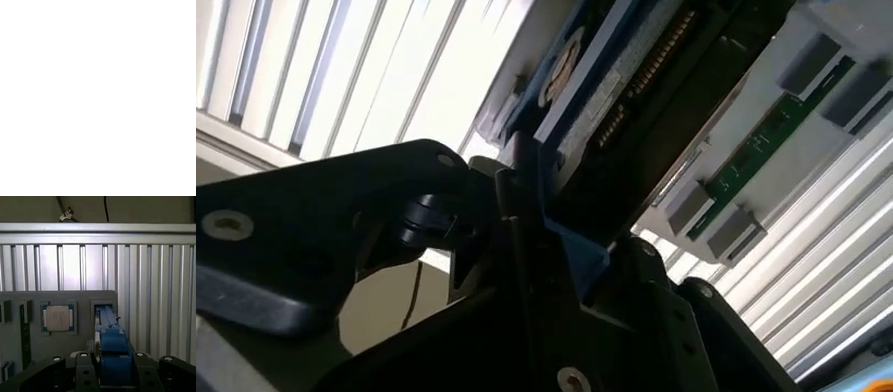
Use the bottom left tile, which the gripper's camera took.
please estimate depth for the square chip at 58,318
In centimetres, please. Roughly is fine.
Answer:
26 cm or so.
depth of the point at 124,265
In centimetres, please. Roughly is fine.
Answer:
Roughly 29 cm from the viewpoint.
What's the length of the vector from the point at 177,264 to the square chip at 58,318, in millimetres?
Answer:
Roughly 233 mm.
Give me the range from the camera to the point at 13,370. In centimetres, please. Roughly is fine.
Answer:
Estimated at 27 cm.
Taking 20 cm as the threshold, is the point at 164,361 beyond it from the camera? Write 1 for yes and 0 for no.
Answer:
0
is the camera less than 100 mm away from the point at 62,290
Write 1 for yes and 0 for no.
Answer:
0
